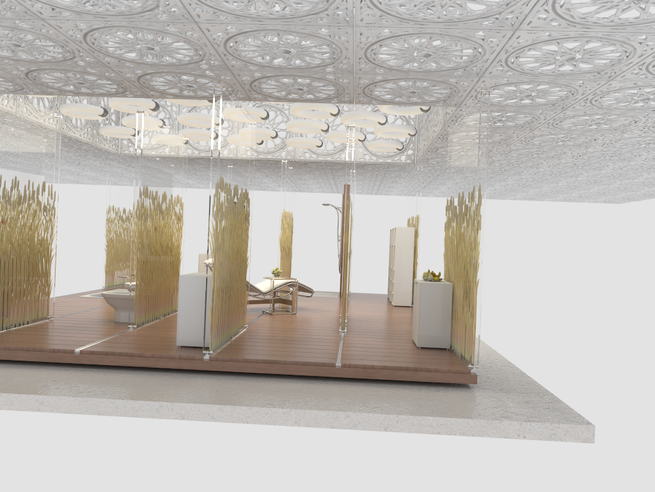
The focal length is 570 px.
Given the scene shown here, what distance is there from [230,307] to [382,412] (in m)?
2.38

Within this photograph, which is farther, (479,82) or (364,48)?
(479,82)

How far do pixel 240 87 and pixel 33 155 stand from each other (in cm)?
262

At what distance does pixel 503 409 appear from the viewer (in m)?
4.59

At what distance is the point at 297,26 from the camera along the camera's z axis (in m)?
4.43

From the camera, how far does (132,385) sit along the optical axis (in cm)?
485

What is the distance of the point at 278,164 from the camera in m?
12.5

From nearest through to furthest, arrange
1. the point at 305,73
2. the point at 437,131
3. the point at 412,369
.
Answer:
the point at 412,369
the point at 305,73
the point at 437,131

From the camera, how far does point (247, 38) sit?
15.5 ft

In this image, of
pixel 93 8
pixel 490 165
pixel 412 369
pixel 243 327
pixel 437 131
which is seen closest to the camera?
pixel 93 8

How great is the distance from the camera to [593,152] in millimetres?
9341

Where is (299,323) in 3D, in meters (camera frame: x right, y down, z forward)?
(-0.38, 1.06, 7.83)

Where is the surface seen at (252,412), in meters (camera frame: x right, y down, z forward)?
(-0.58, 1.28, 4.36)

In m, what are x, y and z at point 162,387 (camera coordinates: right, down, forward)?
(-1.40, 1.20, 4.80)

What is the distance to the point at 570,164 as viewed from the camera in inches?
421

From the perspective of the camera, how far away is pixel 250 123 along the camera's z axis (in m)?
6.82

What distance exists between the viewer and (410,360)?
554 cm

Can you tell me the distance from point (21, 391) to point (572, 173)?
11.0 m

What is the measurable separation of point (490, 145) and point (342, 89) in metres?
3.86

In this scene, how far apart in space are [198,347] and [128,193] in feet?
25.6

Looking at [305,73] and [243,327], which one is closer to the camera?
[305,73]

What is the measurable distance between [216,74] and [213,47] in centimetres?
81
